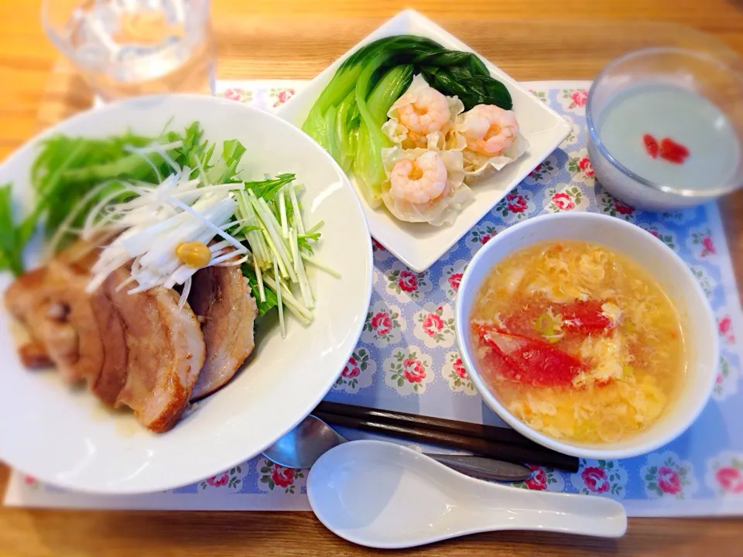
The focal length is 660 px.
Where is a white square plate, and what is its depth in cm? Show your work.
Pixel: (486, 191)
Endpoints: (358, 42), (491, 207)
Span in pixels = sqrt((491 - 358)^2 + (207 - 42)^2) = 212 px
Physical span: about 11.4 cm
Distance = focal length * physical span / span in pixels = 660 * 11.4 / 212 = 35.5 cm
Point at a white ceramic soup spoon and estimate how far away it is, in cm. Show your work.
Pixel: (437, 501)
Endpoints: (307, 485), (625, 522)
Span in pixels = sqrt((625 - 307)^2 + (522 - 485)^2) = 320 px
Physical span: about 14.1 cm
Distance = focal length * physical span / span in pixels = 660 * 14.1 / 320 = 29.1 cm
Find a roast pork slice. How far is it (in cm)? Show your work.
Pixel: (158, 353)
Endpoints: (125, 270), (167, 429)
Span in pixels = sqrt((167 - 125)^2 + (429 - 270)^2) = 164 px
Physical span: about 6.3 cm
Distance = focal length * physical span / span in pixels = 660 * 6.3 / 164 = 25.4 cm
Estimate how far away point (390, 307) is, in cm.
33.2
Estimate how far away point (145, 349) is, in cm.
25.0
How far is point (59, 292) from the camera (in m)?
0.211
